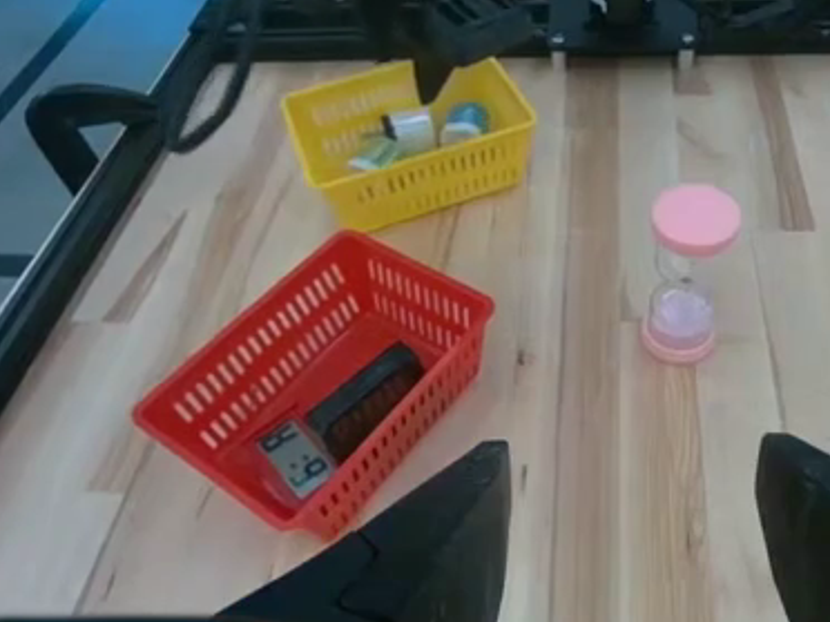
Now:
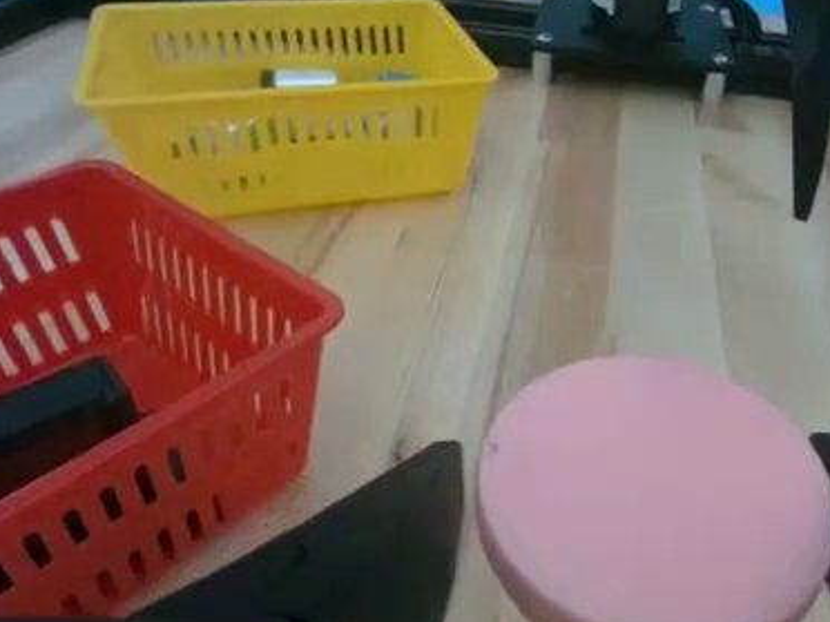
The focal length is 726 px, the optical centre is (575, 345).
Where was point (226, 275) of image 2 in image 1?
[428, 286]
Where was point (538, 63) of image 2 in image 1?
[556, 60]
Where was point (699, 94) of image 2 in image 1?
[675, 65]
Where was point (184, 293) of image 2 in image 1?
[403, 294]
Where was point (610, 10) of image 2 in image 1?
[603, 8]
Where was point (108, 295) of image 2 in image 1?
[356, 295]
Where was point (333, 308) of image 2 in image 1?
[488, 304]
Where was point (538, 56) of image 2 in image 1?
[556, 55]
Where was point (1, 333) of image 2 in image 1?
[319, 324]
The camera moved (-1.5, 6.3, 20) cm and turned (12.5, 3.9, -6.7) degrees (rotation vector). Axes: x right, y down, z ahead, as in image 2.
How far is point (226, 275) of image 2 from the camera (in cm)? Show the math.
Match in image 1: (428, 286)
Lens distortion: small
Without the rotation = (428, 286) rotated by (-12.5, -3.9, 6.7) degrees = (374, 425)
Disparity in y = 425 - 275 = 150 px
Pixels from centre = 425 - 345 = 80 px
Depth = (focal length * move down - pixels from centre * move ahead) / disparity = (726 * 6.3 - 80 * 20) / 150 = (4573.8 - 1600) / 150 = 2973.8 / 150 = 19.8 cm
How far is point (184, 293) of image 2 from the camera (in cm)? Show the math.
Match in image 1: (403, 294)
Lens distortion: small
Without the rotation = (403, 294) rotated by (-12.5, -3.9, 6.7) degrees = (347, 430)
Disparity in x = 347 - 184 = 163 px
Pixels from centre = 347 - 575 = -228 px
Depth = (focal length * move right - pixels from centre * move ahead) / disparity = (726 * (-1.5) - (-228) * 20) / 163 = (-1089 - (-4560)) / 163 = 3471 / 163 = 21.3 cm
